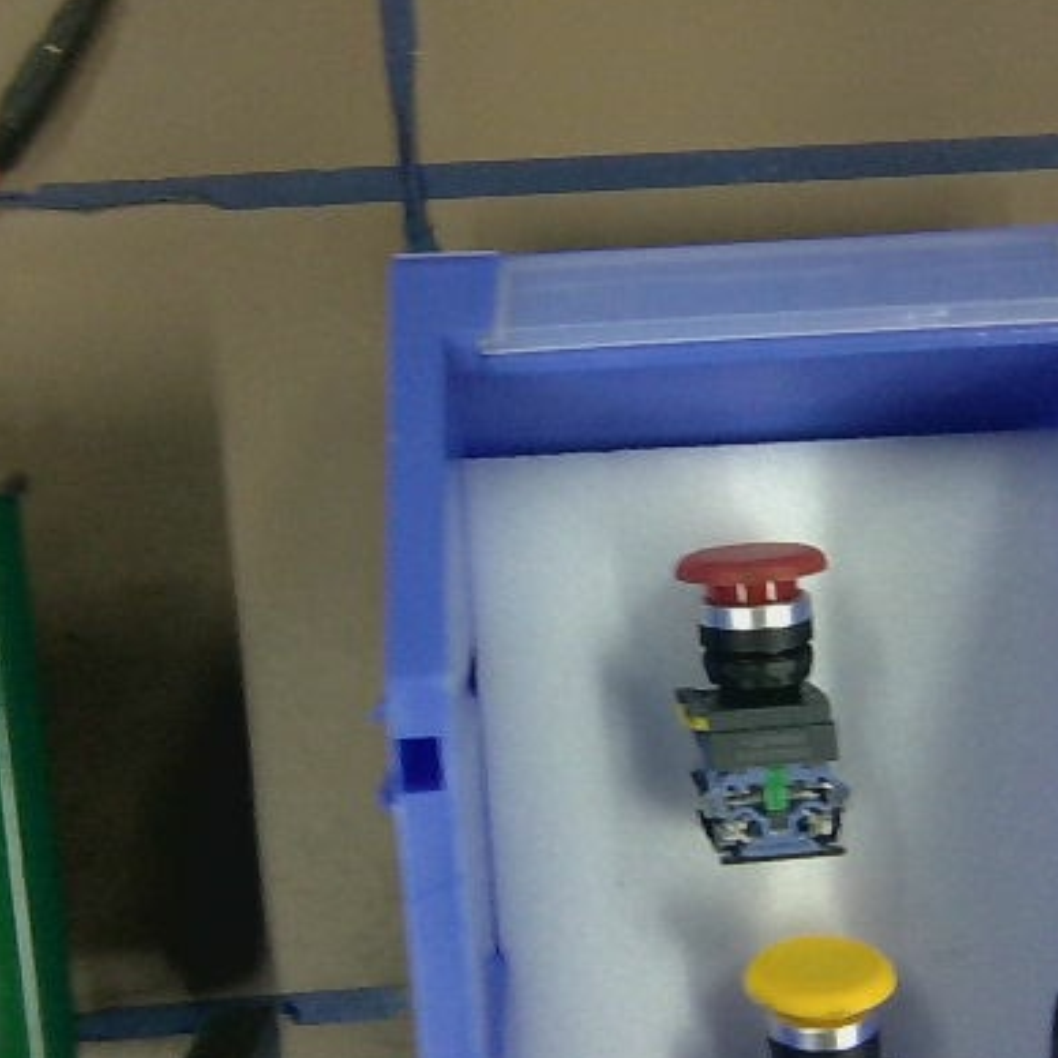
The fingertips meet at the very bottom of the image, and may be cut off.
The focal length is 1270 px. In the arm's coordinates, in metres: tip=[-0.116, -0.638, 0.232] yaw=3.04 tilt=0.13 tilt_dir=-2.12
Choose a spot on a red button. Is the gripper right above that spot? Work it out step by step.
Red button: at (762, 571)
Going straight down, the gripper lands at: (570, 778)
Error right in the image ≈ 0.047 m
Error up in the image ≈ 0.058 m
Image right, in the arm's axes = (cos(yaw), sin(yaw)) = (cos(3.04), sin(3.04)) = (-0.995, 0.101)
Image up, in the arm's axes = (-sin(yaw), cos(yaw)) = (-0.101, -0.995)
Move = error right * image right + error up * image up = 0.047 * (-0.995, 0.101) + 0.058 * (-0.101, -0.995) = (-0.053, -0.053) m
Goal = tip + move = (-0.116, -0.638) + (-0.053, -0.053) = (-0.169, -0.691) m
Distance to move = sqrt((-0.053)^2 + (-0.053)^2) = 0.075 m
Lined up (within 0.02 m)? 0.075 >= 0.02, so no
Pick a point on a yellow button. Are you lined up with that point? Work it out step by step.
Yellow button: at (811, 980)
Going straight down, the gripper lands at: (570, 778)
Error right in the image ≈ 0.062 m
Error up in the image ≈ -0.052 m
Image right, in the arm's axes = (cos(yaw), sin(yaw)) = (cos(3.04), sin(3.04)) = (-0.995, 0.101)
Image up, in the arm's axes = (-sin(yaw), cos(yaw)) = (-0.101, -0.995)
Move = error right * image right + error up * image up = 0.062 * (-0.995, 0.101) + (-0.052) * (-0.101, -0.995) = (-0.056, 0.058) m
Goal = tip + move = (-0.116, -0.638) + (-0.056, 0.058) = (-0.172, -0.580) m
Distance to move = sqrt((-0.056)^2 + 0.058^2) = 0.081 m
Lined up (within 0.02 m)? 0.081 >= 0.02, so no
